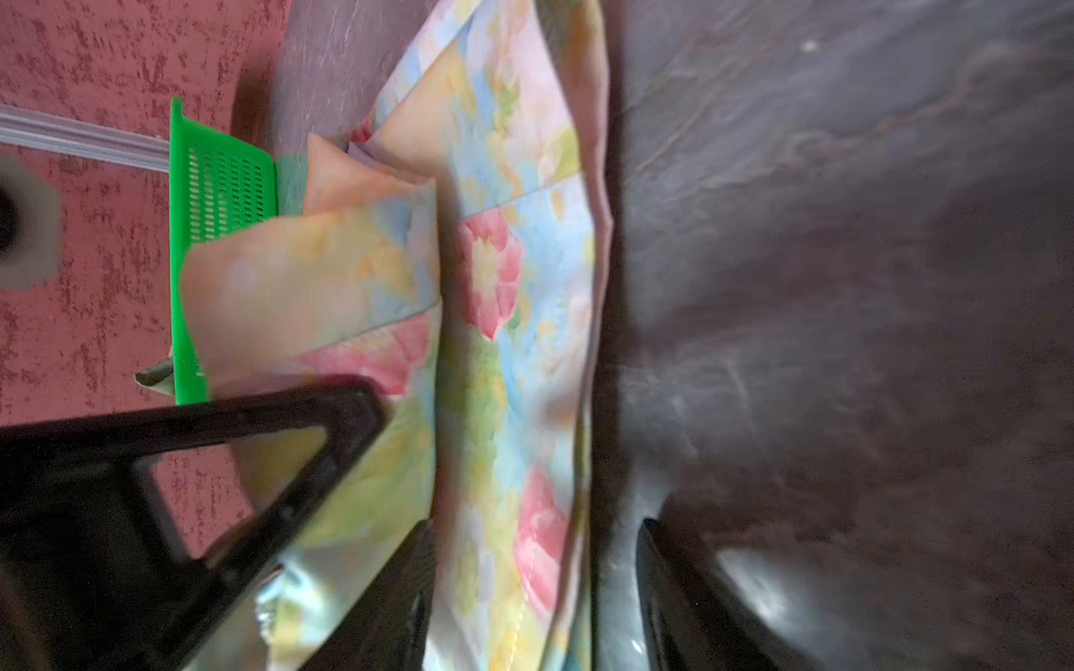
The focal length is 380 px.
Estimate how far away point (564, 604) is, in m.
0.107
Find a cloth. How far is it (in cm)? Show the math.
Location: (315, 294)
Edges: (191, 335), (597, 335)
Apparent size = 597 - 191 = 406 px
True size: about 11.2 cm
Depth = focal length * true size / apparent size = 380 * 11.2 / 406 = 10.5 cm
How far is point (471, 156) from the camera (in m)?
0.131
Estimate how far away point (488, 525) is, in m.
0.132
